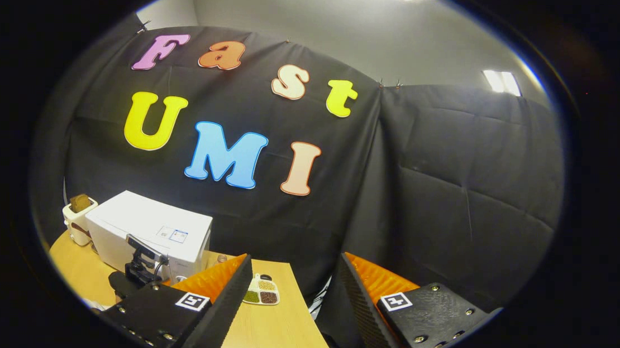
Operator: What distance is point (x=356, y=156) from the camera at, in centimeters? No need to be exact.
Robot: It's 96 cm away.
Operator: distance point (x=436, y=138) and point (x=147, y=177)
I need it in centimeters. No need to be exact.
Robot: 138 cm
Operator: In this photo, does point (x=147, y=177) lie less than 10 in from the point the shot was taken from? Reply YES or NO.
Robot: NO
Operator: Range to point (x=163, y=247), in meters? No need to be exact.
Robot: That's 0.31 m.
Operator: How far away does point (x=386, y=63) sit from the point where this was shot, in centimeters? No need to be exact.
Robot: About 107 cm from the camera.
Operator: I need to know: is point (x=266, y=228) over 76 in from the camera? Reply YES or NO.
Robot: NO
